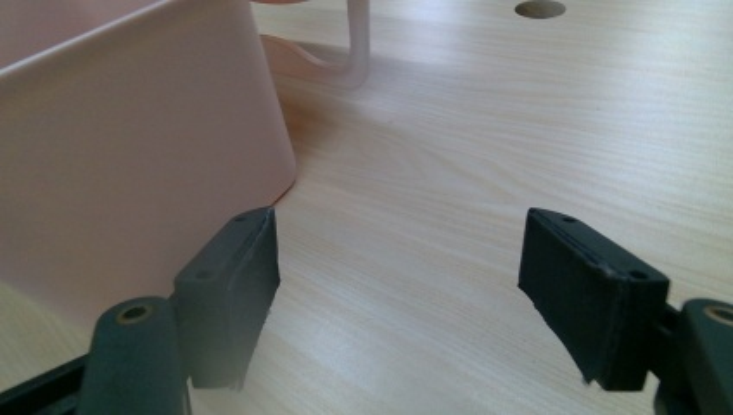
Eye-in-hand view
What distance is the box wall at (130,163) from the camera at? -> 16.2 cm
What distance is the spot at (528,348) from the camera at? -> 16.6 cm
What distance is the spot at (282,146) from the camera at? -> 23.2 cm
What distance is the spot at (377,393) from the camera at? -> 16.2 cm
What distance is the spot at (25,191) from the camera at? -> 13.5 cm
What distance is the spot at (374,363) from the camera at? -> 17.1 cm
